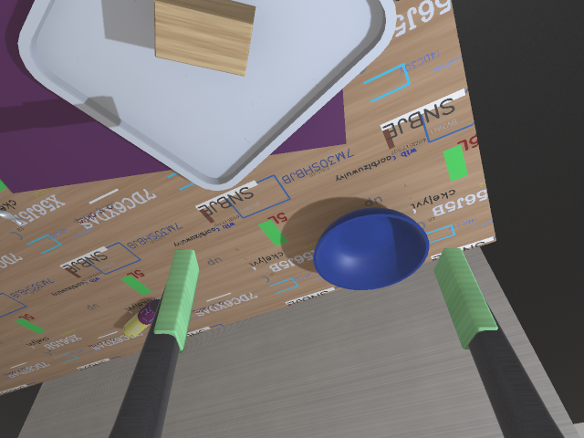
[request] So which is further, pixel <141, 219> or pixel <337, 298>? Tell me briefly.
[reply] Looks like pixel <337, 298>.
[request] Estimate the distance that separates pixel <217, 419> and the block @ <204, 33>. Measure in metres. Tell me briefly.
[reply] Approximately 0.631 m.
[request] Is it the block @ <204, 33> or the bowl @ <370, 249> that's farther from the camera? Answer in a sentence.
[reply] The bowl sits farther back.
